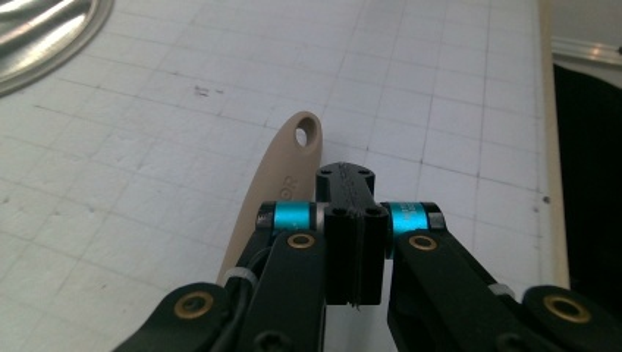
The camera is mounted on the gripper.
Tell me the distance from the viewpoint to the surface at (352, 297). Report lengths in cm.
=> About 7.5 centimeters.
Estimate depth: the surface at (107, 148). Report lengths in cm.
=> Roughly 14.7 centimeters from the viewpoint.
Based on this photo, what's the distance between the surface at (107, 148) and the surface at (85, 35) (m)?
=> Looks like 0.085 meters.
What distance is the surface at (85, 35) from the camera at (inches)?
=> 7.2 inches, roughly.
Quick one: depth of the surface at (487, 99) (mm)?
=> The depth is 152 millimeters.
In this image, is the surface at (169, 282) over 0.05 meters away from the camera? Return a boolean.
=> true
